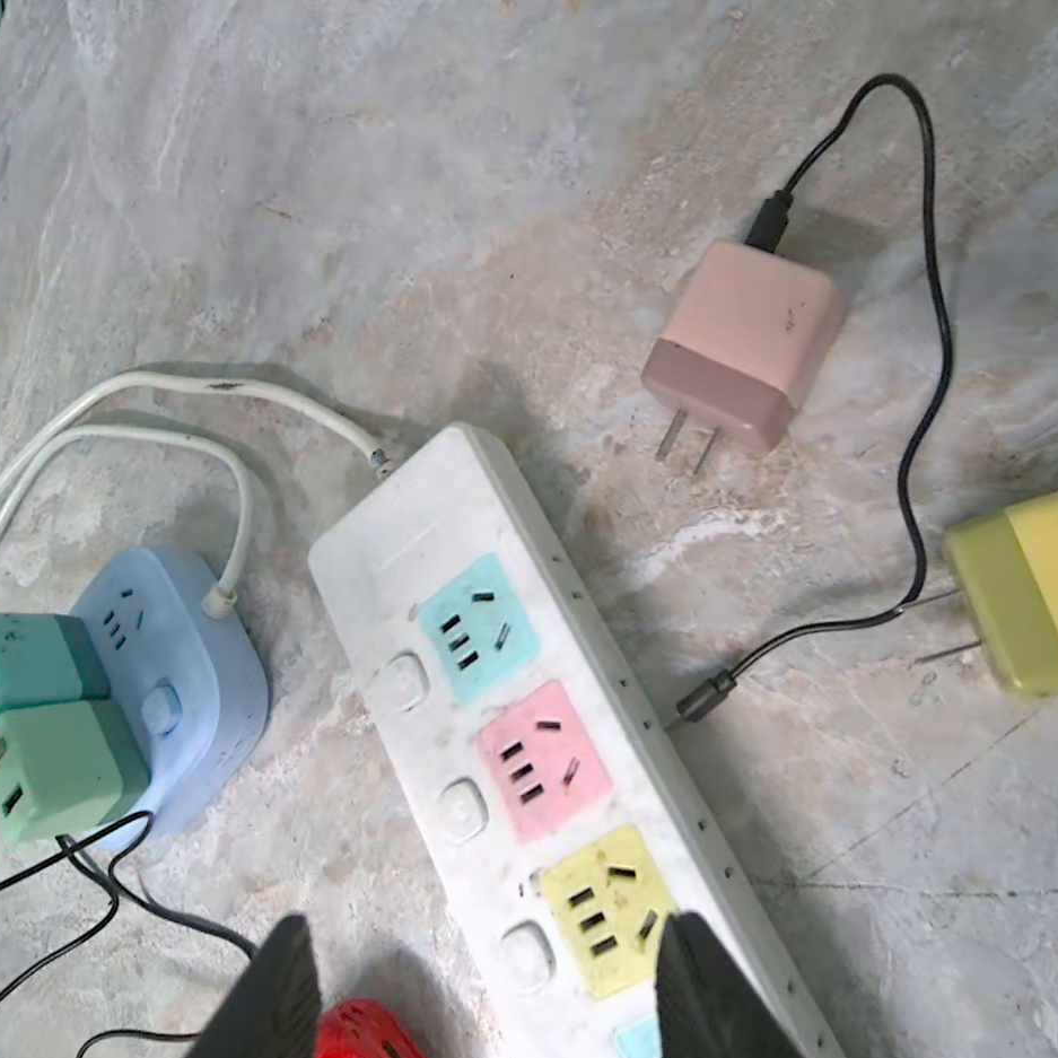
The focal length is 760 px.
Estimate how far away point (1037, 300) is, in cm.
20.6
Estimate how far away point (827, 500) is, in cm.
22.4
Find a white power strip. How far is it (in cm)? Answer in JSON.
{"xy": [427, 559], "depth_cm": 24.9}
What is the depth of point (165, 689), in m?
0.296
